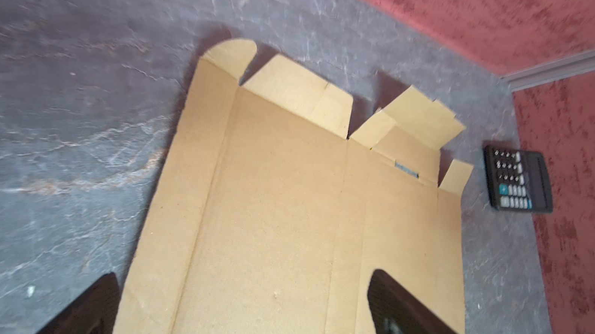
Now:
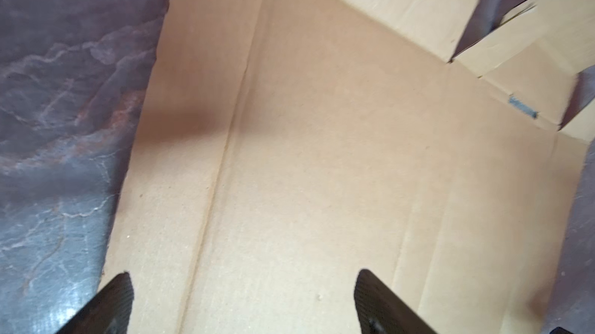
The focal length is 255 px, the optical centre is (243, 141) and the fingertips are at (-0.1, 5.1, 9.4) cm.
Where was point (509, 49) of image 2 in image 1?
[379, 132]
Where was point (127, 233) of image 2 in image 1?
[151, 231]
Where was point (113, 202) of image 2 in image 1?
[143, 213]
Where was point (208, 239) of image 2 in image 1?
[198, 243]
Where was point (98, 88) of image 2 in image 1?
[142, 146]
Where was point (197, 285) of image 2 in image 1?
[190, 276]
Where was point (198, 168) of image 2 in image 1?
[195, 194]
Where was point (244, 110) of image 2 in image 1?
[222, 161]
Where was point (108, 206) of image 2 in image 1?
[139, 216]
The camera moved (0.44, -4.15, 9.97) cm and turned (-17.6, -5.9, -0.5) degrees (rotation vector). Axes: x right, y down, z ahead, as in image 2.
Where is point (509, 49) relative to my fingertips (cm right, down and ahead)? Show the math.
In image 1: (379, 132)
Lens distortion: small
Without the rotation = (379, 132) rotated by (17.6, 5.9, 0.5) degrees = (426, 48)
Shift in x = 426 - 509 = -83 px
Pixels from centre = 426 - 243 = 183 px
Depth = (focal length * move right - pixels from centre * move ahead) / shift = (255 * 0.44 - 183 * 9.97) / (-83) = (112.2 - 1824.51) / (-83) = -1712.31 / (-83) = 20.6 cm
Right of the camera ≈ 21.6 cm
Down from the camera ≈ -7.0 cm
Offset = (right, down, depth) - fingertips = (21.6, -7.0, 20.6) - (-0.1, 5.1, 9.4) = (21.7, -12.1, 11.2) cm
If I closed now, would that point be between the fingertips? no
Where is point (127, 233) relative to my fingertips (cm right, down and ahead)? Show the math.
In image 1: (151, 231)
Lens distortion: small
Without the rotation = (151, 231) rotated by (17.6, 5.9, 0.5) degrees = (184, 147)
Shift in y = 147 - 233 = -86 px
Pixels from centre = 147 - 141 = 6 px
Depth = (focal length * move down - pixels from centre * move ahead) / shift = (255 * (-4.15) - 6 * 9.97) / (-86) = (-1058.25 - 59.82) / (-86) = -1118.07 / (-86) = 13.0 cm
Right of the camera ≈ -5.9 cm
Down from the camera ≈ 4.4 cm
Offset = (right, down, depth) - fingertips = (-5.9, 4.4, 13.0) - (-0.1, 5.1, 9.4) = (-5.8, -0.7, 3.6) cm
If I closed now, would that point be between the fingertips? no
